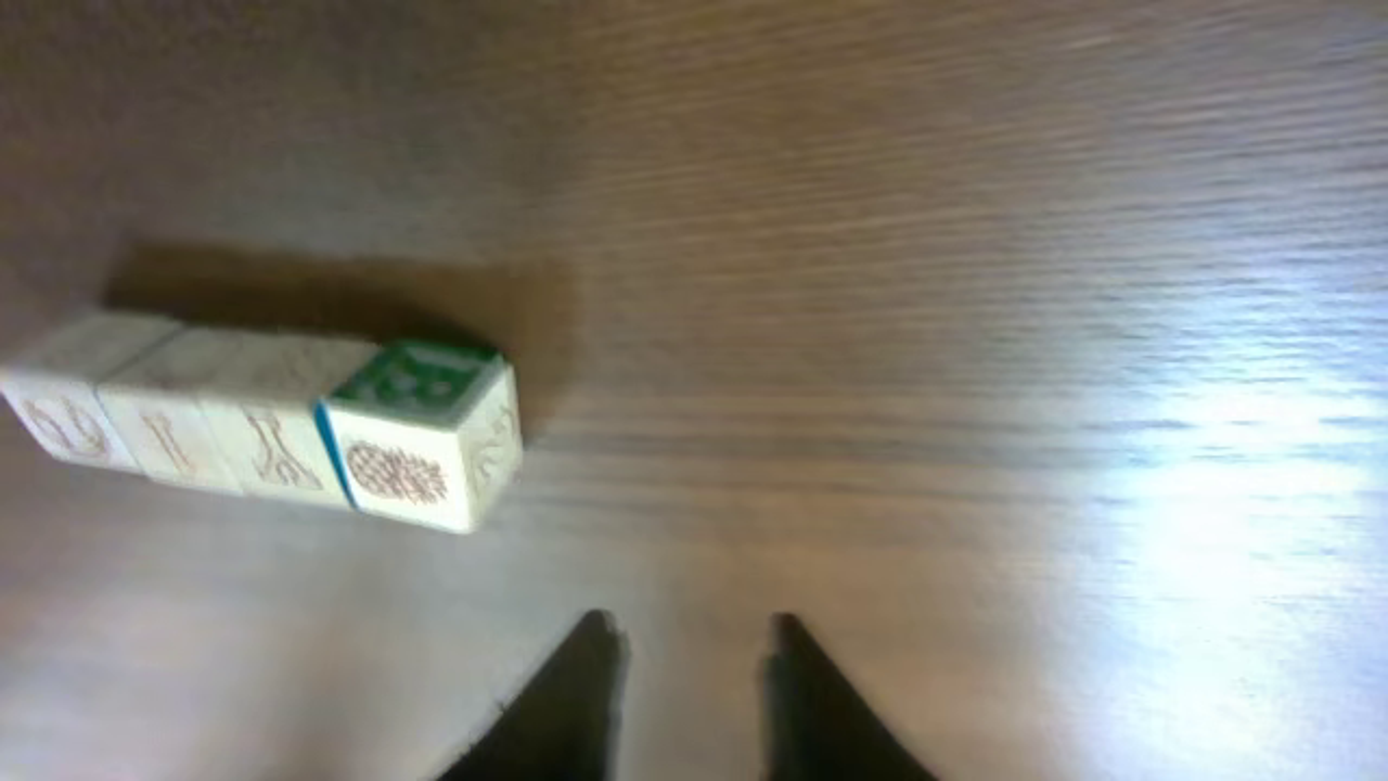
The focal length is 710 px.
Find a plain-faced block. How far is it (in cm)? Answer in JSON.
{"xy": [263, 393], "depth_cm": 15.6}
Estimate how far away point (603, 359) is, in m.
0.163
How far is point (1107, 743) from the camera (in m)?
0.197
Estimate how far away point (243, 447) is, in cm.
16.2
